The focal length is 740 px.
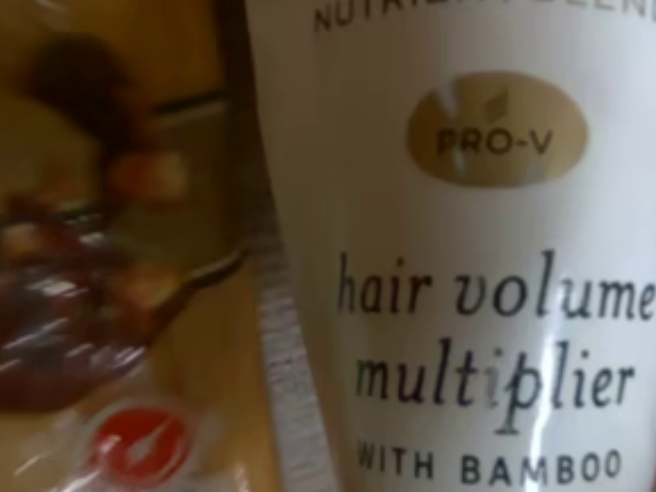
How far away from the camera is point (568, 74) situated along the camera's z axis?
5.8cm

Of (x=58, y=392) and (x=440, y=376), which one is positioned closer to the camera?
(x=440, y=376)

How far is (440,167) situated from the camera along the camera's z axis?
0.197 feet

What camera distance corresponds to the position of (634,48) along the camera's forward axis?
5.9 centimetres

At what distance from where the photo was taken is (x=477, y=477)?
0.059m

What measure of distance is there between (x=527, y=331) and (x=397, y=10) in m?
0.029

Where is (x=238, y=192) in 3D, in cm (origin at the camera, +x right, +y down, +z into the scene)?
(-1.6, -1.0, 14.5)

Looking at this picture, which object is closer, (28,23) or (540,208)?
(540,208)

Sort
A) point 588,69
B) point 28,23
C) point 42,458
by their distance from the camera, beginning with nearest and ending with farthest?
point 588,69
point 28,23
point 42,458

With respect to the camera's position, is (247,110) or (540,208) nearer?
(540,208)

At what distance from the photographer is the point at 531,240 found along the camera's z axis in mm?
58

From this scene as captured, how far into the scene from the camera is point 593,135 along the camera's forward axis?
5.8cm

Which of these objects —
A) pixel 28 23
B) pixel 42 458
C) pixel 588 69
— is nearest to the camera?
pixel 588 69

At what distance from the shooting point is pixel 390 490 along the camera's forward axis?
0.206 feet

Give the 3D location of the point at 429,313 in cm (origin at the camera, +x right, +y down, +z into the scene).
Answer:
(0.8, 0.6, 6.0)

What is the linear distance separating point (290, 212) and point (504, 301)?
0.080 ft

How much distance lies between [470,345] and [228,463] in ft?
0.334

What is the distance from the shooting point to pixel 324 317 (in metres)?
0.069

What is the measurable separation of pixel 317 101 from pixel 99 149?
0.216 ft

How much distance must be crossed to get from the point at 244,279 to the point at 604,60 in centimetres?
10.0

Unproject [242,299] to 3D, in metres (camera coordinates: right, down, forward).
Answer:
(-0.015, 0.010, 0.148)

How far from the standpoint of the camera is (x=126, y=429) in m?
0.140

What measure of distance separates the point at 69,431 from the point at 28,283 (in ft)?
0.091
